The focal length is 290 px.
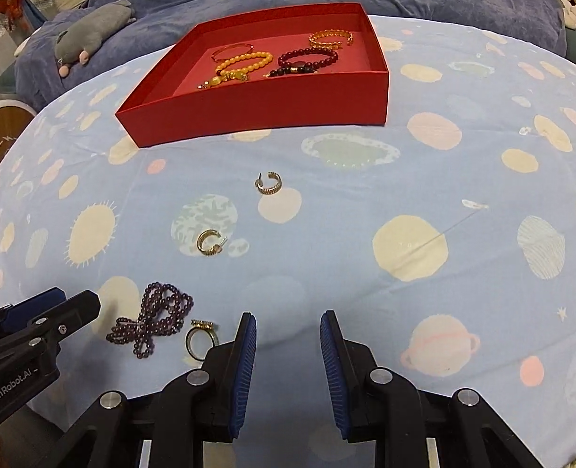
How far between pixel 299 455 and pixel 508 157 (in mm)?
255

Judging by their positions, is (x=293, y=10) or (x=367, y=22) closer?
(x=367, y=22)

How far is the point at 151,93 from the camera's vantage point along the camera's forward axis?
0.893 ft

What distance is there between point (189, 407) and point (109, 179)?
0.857 ft

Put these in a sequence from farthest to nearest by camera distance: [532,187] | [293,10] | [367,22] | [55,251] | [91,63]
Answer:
[91,63], [293,10], [367,22], [55,251], [532,187]

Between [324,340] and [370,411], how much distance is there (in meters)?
0.045

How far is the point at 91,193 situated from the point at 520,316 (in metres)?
0.364

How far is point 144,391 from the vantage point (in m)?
0.140

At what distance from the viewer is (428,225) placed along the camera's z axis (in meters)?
0.166

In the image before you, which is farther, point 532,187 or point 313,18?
point 313,18

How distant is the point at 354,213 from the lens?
180 millimetres

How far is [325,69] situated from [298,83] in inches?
4.57

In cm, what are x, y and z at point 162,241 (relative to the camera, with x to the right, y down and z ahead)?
(-8.9, 0.5, 19.6)

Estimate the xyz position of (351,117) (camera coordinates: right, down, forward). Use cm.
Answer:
(5.0, -9.3, 21.6)

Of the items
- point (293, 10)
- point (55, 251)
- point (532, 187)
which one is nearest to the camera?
point (532, 187)

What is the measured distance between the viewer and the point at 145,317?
0.544 ft

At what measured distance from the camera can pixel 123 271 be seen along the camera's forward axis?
0.188 metres

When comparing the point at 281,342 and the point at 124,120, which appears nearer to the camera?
the point at 281,342

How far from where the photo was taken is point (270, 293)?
162 mm

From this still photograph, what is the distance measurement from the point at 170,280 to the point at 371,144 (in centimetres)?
17.4

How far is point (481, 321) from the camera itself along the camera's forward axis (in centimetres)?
12.9

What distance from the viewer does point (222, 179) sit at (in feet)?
0.708

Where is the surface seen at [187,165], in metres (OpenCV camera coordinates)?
(-0.084, -0.059, 0.232)
